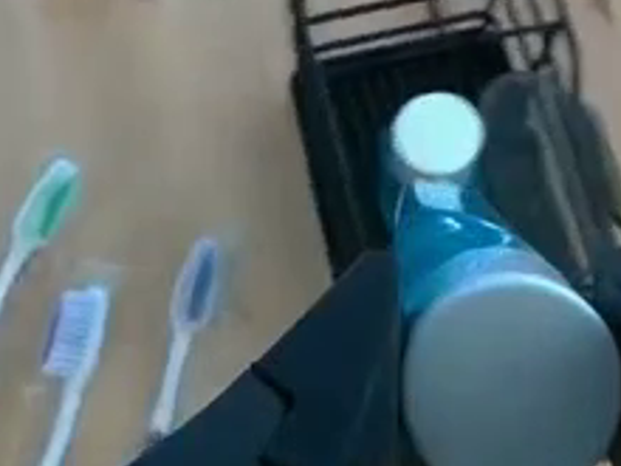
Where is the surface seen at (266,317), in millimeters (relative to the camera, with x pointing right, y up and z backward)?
(-14, -29, -329)

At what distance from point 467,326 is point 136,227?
0.26m

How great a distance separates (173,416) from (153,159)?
0.09m

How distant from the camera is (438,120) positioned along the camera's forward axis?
0.787 feet

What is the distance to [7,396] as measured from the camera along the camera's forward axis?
0.33 meters

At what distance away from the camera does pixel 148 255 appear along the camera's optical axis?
13.25 inches

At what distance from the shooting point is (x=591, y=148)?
0.794ft

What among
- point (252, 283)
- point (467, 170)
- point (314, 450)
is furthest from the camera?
point (252, 283)

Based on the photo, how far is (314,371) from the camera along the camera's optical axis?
0.248 feet

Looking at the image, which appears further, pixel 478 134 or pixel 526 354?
pixel 478 134

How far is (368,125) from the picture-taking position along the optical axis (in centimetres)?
33.5

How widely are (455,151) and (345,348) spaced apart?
16.4 cm

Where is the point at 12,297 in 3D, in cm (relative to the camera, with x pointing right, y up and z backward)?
(-10.1, -2.1, -33.4)

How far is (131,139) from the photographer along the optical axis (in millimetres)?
347

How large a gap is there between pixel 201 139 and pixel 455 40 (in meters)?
0.10

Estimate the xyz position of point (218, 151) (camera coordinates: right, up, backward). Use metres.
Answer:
(-0.033, 0.031, -0.345)

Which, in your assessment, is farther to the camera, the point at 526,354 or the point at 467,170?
the point at 467,170

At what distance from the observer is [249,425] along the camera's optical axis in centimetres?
6.8

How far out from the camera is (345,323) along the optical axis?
0.09 metres

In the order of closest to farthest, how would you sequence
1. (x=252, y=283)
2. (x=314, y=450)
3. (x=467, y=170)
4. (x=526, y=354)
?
(x=314, y=450) → (x=526, y=354) → (x=467, y=170) → (x=252, y=283)

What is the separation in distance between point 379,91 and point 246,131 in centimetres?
5.1

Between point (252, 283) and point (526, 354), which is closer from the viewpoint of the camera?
point (526, 354)

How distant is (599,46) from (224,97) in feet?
0.48
